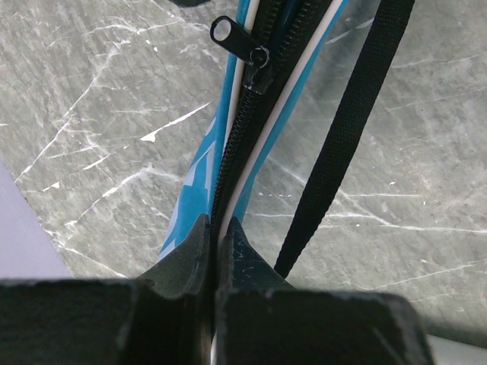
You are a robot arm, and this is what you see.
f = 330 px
After a horizontal flip (left swapped with right), which half of the image would the strap at pixel (x=399, y=18) be in, right or left?
left
If you reflected this image in a mirror held along its side edge, would the reflection show the black zipper at pixel (x=269, y=65) to the left or right of the strap at pixel (x=399, y=18)?
right
If you moved straight from the lens to each object at the same pace, which trip, to the black zipper at pixel (x=269, y=65) or the strap at pixel (x=399, y=18), would be quicker?
the black zipper
